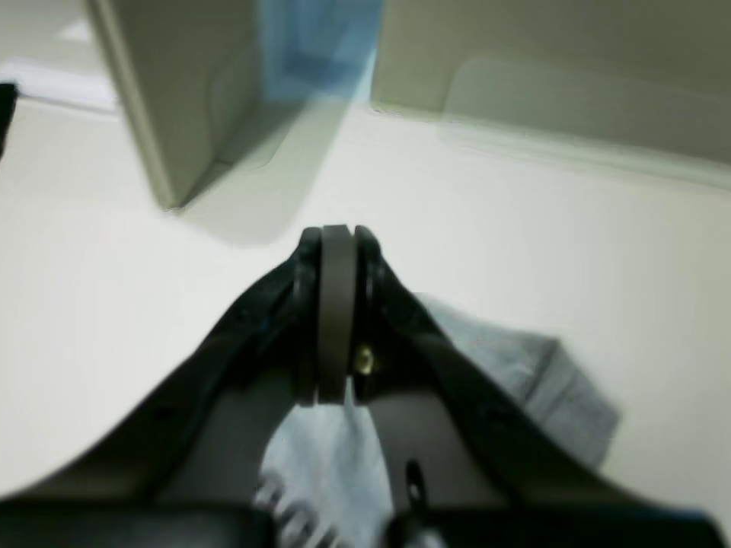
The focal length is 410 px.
Pick the farther one: the box located at (185, 98) or the point at (23, 171).
Answer: the point at (23, 171)
Give me the range from the camera to the point at (556, 261). In cm, please.
Answer: approximately 34.1 centimetres
Give me the range from the camera to the point at (110, 181). In cm, please.
Answer: approximately 35.5 centimetres
